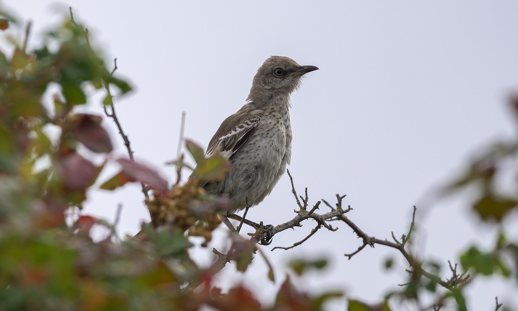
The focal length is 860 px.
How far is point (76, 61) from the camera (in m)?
0.284
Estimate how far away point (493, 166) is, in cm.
26.5
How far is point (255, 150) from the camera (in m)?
0.595
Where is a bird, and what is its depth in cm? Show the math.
Location: (258, 137)
Edges: (225, 223), (287, 57)
Size in pixels = √((287 − 225)² + (223 − 57)²) = 177 px
Real size ≈ 12.5 cm
Distance = focal length × real size / size in pixels = 860 × 12.5 / 177 = 60.7 cm
